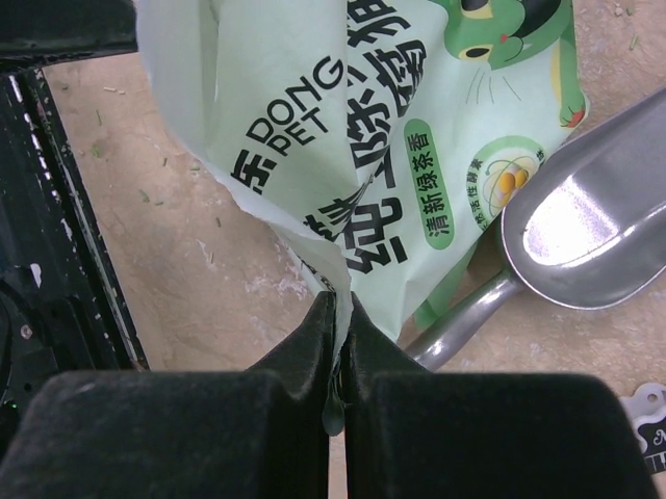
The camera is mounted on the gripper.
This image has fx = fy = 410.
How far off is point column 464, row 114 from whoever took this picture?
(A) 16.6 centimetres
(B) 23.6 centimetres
(A) 16.6 centimetres
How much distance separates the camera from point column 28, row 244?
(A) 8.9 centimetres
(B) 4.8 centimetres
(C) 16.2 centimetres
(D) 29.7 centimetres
(D) 29.7 centimetres
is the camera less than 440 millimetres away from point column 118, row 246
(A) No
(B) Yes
(B) Yes
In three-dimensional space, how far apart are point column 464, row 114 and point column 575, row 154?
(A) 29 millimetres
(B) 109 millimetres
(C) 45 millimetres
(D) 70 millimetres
(B) 109 millimetres
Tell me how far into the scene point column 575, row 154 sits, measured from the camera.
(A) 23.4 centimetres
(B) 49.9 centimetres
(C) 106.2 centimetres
(A) 23.4 centimetres
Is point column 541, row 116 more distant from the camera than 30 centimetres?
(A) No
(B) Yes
(A) No
